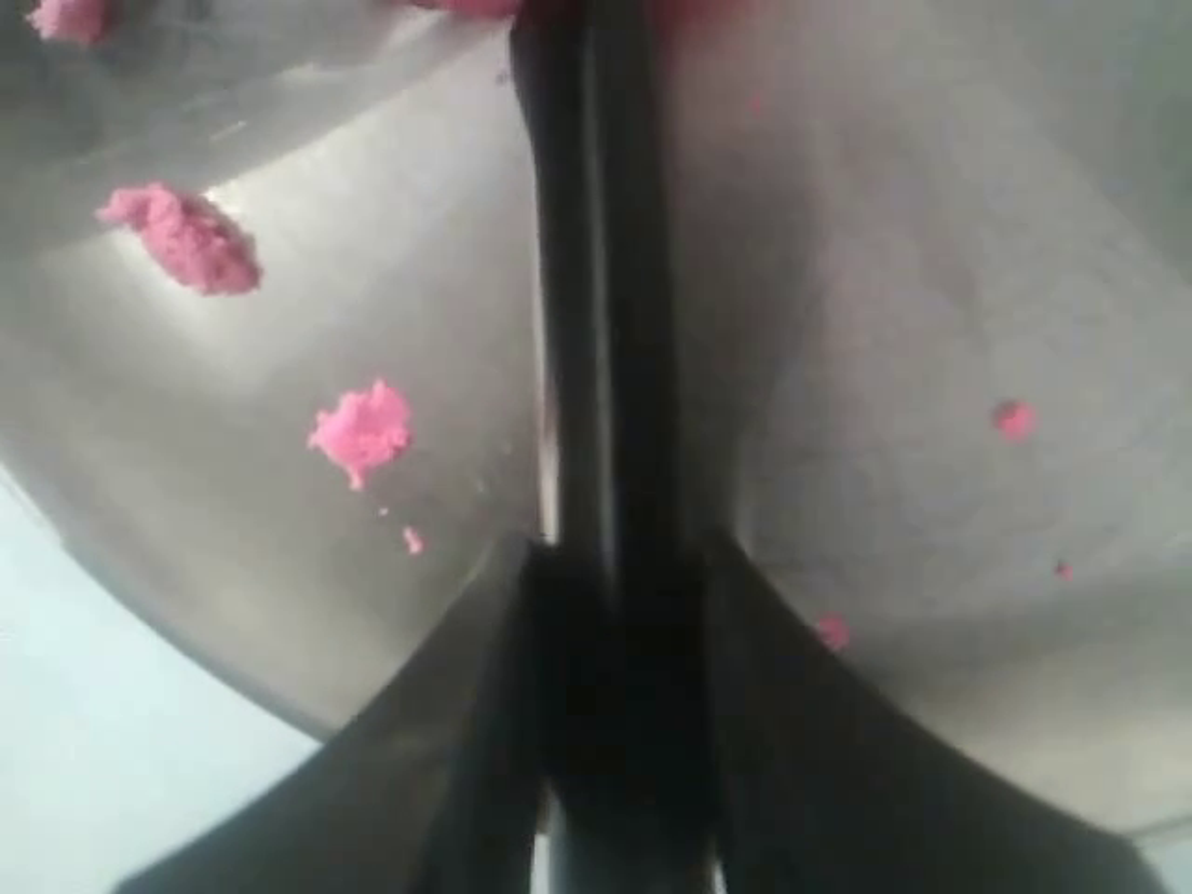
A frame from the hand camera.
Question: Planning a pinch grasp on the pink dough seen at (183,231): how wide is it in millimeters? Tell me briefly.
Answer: Just about 12 mm.

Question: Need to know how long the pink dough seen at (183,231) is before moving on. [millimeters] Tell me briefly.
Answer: close to 22 mm

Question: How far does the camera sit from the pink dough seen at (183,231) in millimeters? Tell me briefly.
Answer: Depth: 129 mm.

